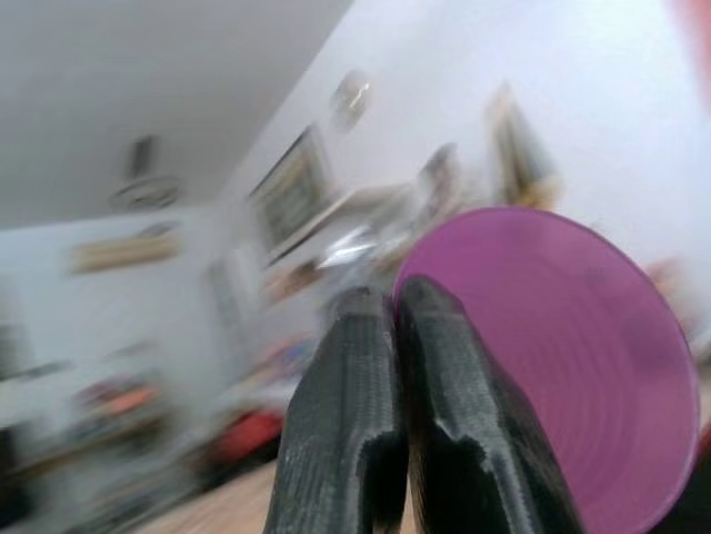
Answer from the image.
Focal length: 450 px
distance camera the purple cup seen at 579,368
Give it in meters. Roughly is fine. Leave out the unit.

0.11

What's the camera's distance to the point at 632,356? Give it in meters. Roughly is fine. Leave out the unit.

0.11

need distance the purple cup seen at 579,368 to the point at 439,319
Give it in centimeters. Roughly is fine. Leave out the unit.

6

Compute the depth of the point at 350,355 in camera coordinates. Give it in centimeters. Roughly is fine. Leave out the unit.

7

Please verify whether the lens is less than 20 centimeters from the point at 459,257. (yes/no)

Yes.

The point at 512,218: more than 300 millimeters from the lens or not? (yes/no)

No.

